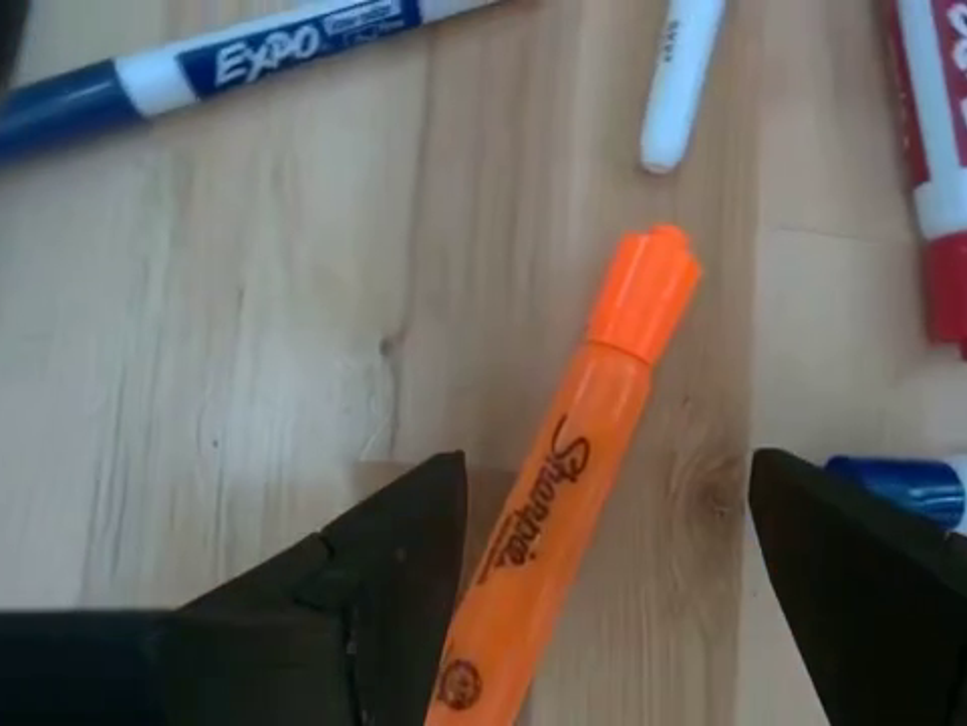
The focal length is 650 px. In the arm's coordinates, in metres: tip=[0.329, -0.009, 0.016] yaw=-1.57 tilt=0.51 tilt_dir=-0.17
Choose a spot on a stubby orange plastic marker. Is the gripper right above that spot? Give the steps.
Stubby orange plastic marker: pixel (504, 618)
Going straight down, the gripper lands at: (604, 481)
Gap right in the image ~ -0.018 m
Gap up in the image ~ -0.024 m
Image right, in the arm's axes = (cos(yaw), sin(yaw)) = (cos(-1.57), sin(-1.57)) = (0.001, -1.000)
Image up, in the arm's axes = (-sin(yaw), cos(yaw)) = (1.000, 0.001)
Move = gap right * image right + gap up * image up = -0.018 * (0.001, -1.000) + (-0.024) * (1.000, 0.001) = (-0.024, 0.018) m
New position = tip + move = (0.329, -0.009) + (-0.024, 0.018) = (0.305, 0.009) m
Distance to move = sqrt((-0.024)**2 + 0.018**2) = 0.030 m
Lined up (within 0.02 m)? 0.030 >= 0.02, so no
